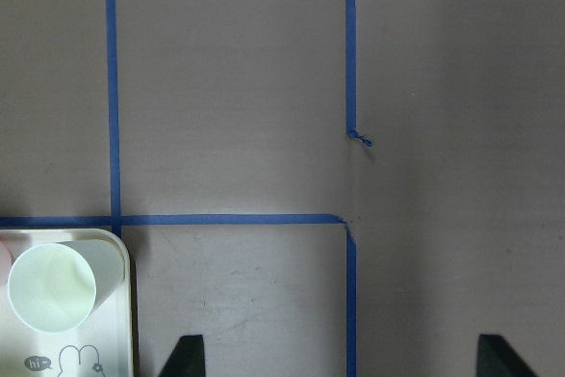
Determine the left-right offset of the cup @ (61, 282) from the fingertips.
(1) right: 26.1 centimeters (2) left: 26.1 centimeters

2

What's the camera's distance to the cup @ (61, 282)?
(1) 27.1 centimeters (2) 44.1 centimeters

2

